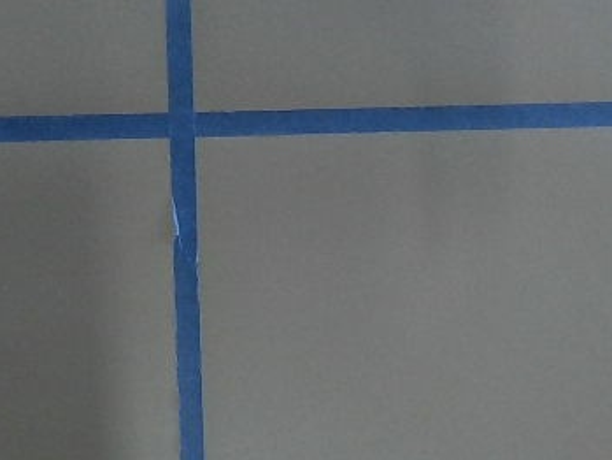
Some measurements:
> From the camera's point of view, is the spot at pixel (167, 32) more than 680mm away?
No.
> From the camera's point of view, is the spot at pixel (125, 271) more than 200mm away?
Yes.
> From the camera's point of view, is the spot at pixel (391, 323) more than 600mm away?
No.
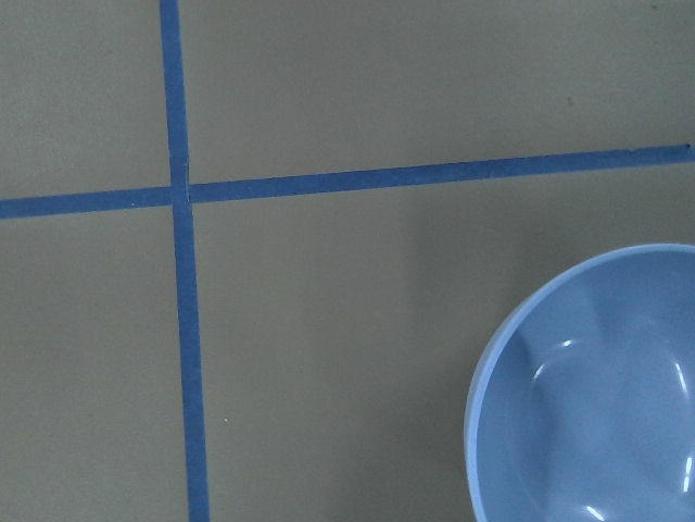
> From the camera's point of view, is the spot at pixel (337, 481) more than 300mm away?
No.
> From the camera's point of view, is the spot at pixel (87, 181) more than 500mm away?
No.
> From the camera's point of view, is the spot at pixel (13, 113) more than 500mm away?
No.
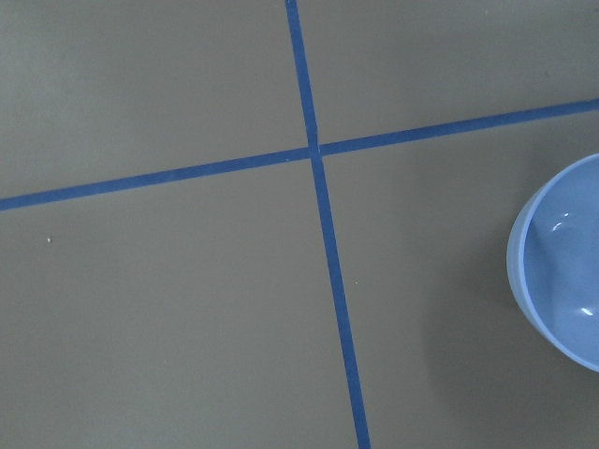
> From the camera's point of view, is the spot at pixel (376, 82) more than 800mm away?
No.
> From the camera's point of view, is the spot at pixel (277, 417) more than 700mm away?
No.
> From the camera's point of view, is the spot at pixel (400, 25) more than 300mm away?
Yes.
